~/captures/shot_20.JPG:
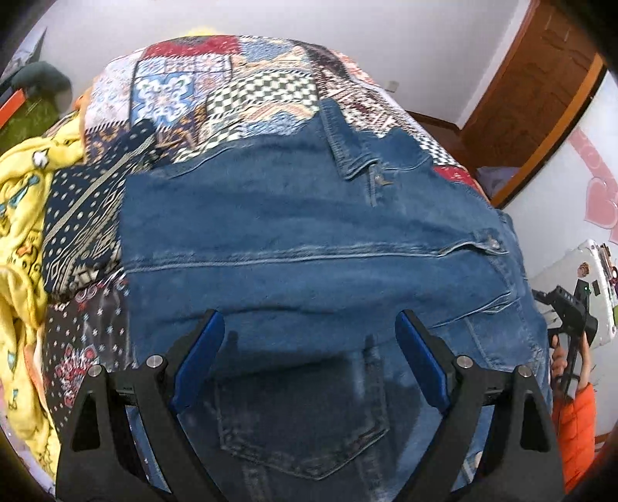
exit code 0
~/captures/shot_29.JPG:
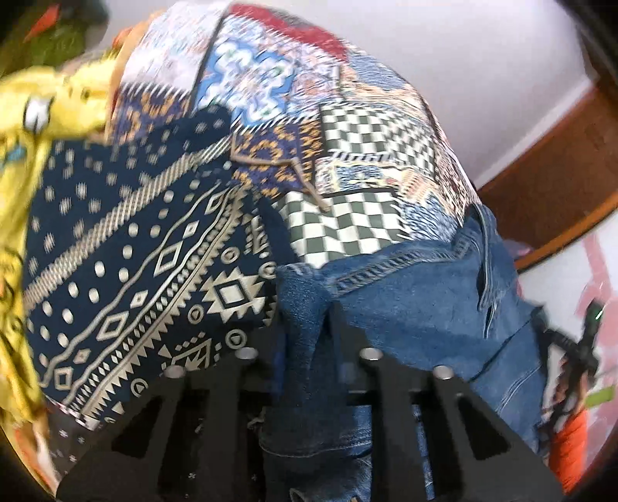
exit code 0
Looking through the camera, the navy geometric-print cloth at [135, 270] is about 12.1 centimetres away.
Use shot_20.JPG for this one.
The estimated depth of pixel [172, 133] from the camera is 32.5 centimetres.
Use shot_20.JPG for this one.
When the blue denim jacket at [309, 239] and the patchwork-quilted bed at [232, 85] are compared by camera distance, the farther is the patchwork-quilted bed.
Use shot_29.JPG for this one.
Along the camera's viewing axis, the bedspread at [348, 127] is 24.9 centimetres out.
